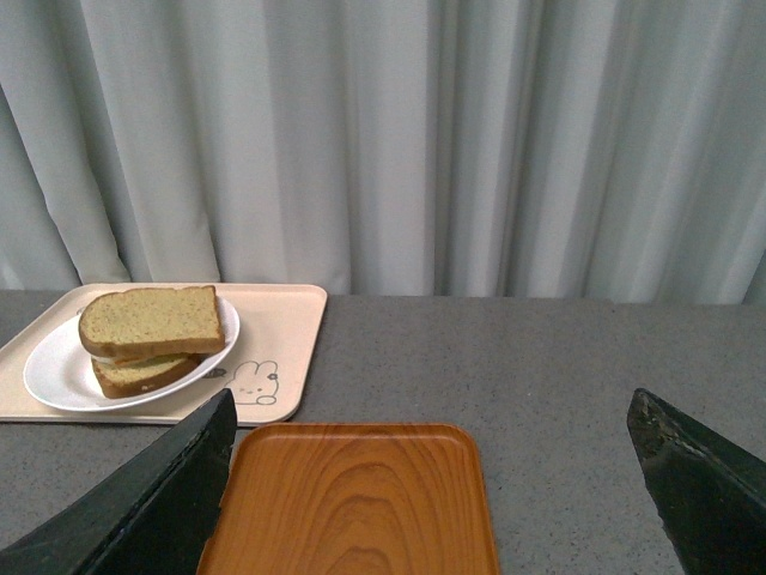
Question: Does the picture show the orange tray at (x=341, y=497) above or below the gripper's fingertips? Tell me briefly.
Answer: The orange tray at (x=341, y=497) appears below the gripper's fingertips in the picture.

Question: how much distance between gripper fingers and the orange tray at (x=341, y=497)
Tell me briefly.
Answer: The orange tray at (x=341, y=497) sits 13.3 inches from the gripper's fingertips.

